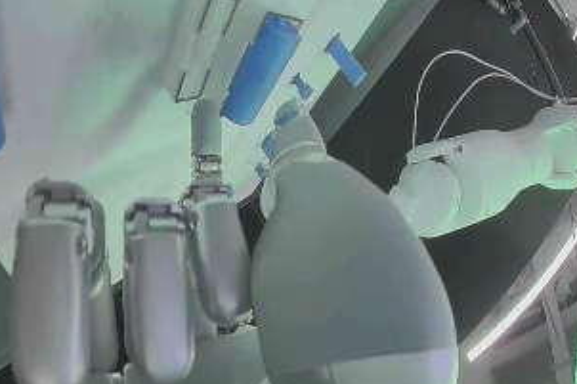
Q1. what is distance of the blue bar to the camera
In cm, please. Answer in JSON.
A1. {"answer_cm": 14.1}

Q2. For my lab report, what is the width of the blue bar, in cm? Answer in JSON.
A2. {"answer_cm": 2.1}

